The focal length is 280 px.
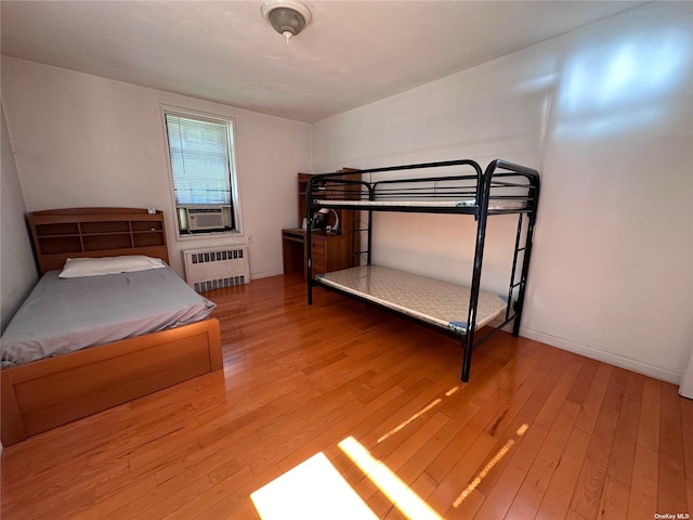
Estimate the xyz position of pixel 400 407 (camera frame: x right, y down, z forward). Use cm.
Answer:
(33, 90, 169)

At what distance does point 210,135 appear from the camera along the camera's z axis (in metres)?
3.77

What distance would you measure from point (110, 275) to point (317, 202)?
2245 mm

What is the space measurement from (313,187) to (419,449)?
8.82 feet

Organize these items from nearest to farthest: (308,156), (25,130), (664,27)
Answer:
(664,27) < (25,130) < (308,156)

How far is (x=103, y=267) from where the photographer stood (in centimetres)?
267

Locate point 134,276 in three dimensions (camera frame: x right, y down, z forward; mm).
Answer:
(-1974, 157, 2582)

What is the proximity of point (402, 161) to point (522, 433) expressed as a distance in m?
2.78

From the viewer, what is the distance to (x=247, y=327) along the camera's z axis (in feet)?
8.86

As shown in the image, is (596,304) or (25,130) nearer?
(596,304)

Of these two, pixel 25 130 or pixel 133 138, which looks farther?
pixel 133 138

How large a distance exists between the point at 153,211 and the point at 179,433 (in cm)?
276

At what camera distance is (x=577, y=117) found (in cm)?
210

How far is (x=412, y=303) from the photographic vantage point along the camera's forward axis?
230 centimetres

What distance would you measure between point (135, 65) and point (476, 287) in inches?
140

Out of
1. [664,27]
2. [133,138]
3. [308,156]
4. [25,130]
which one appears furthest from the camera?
[308,156]

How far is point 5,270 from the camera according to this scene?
1953mm

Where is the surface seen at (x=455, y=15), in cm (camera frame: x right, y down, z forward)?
(73, -165, 187)

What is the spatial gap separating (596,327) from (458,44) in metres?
2.49

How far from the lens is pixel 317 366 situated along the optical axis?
2086 millimetres

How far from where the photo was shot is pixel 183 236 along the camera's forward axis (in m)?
3.65

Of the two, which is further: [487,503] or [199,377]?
[199,377]

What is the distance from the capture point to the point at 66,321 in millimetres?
1656
